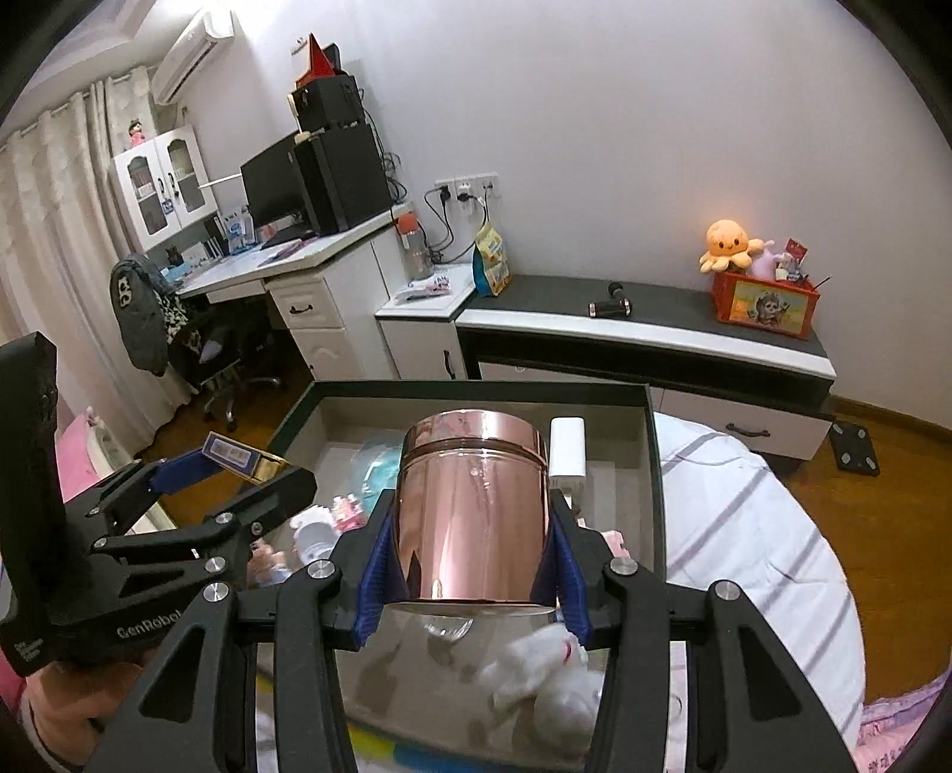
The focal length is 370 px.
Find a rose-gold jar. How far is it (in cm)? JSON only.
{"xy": [470, 487], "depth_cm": 9.2}
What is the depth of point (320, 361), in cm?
128.2
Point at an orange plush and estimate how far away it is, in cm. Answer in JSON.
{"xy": [729, 245], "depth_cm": 75.4}
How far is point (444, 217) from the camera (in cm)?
126.0
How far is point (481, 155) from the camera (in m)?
1.05
